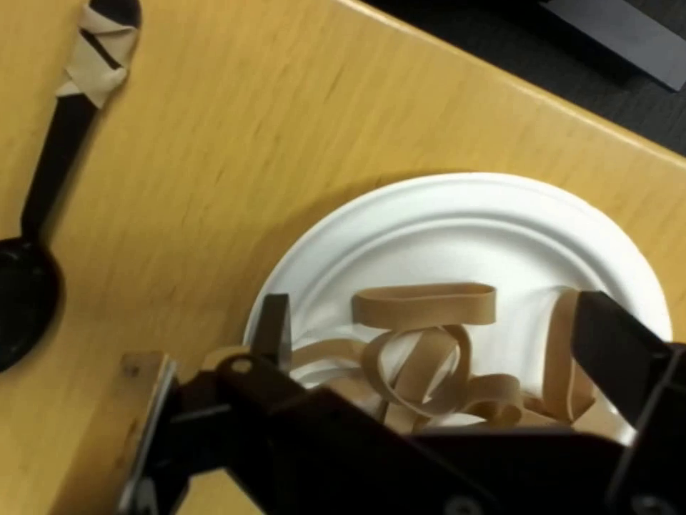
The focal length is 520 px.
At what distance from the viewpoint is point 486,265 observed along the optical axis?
0.209 metres

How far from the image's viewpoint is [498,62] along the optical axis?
94.6 cm

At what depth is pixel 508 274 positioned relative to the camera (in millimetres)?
210

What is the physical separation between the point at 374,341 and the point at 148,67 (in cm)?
13.5

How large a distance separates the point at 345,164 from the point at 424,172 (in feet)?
0.100

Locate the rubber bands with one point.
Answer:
[424, 310]

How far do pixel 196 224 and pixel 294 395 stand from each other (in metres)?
0.120

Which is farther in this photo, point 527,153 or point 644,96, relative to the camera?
point 644,96

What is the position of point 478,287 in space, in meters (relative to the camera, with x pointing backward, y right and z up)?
(-0.210, 0.054, -0.012)

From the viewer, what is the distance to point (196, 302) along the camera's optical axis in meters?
0.216

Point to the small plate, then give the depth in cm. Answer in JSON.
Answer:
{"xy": [456, 247], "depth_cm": 20.7}

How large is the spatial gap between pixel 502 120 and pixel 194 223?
124 millimetres

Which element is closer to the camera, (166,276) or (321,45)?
(321,45)

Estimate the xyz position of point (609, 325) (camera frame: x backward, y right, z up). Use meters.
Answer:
(-0.143, 0.073, -0.019)

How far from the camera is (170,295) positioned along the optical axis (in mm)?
215

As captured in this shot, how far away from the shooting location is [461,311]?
0.207 m

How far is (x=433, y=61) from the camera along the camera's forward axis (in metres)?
0.190

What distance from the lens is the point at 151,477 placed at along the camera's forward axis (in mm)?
85

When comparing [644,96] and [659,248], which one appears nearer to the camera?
[659,248]
